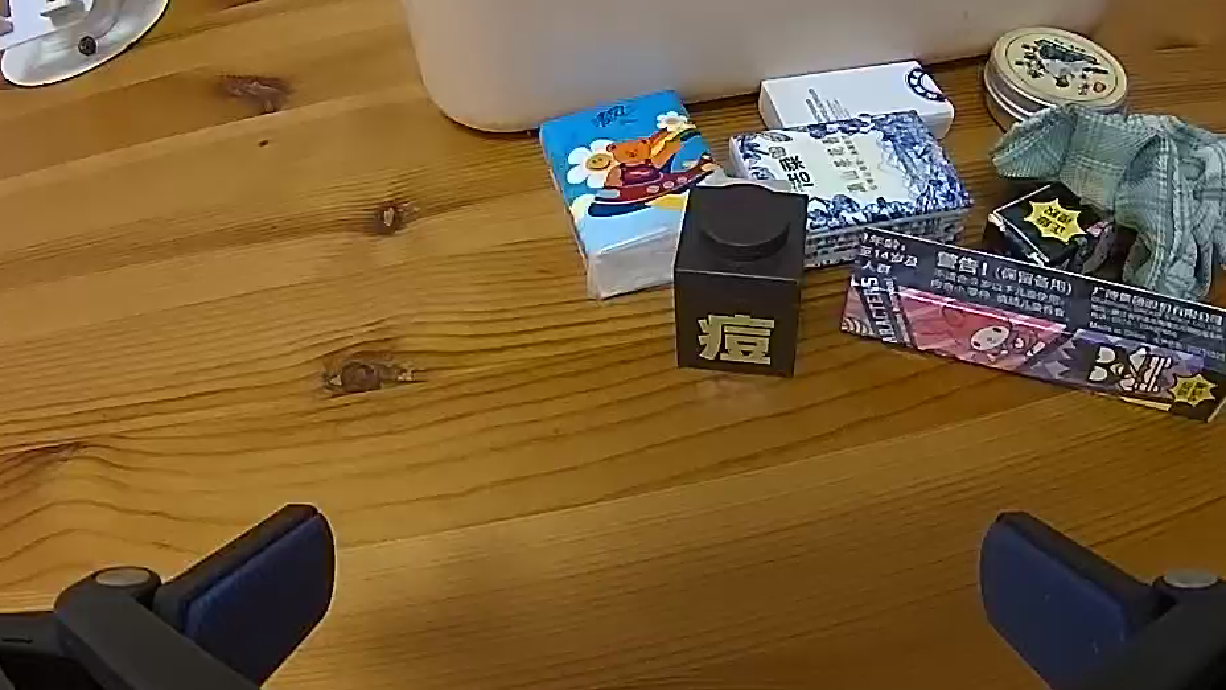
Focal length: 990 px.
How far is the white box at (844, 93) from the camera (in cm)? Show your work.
True span ≈ 6.5 cm
Endpoints: (761, 88), (949, 100)
Span in pixels = √((949 - 761)² + (100 - 88)²) = 188 px
Depth = focal length × true span / span in pixels = 990 × 6.5 / 188 = 34.2 cm
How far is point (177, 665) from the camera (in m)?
0.076
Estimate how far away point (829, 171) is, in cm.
29.2
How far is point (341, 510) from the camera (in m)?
0.246
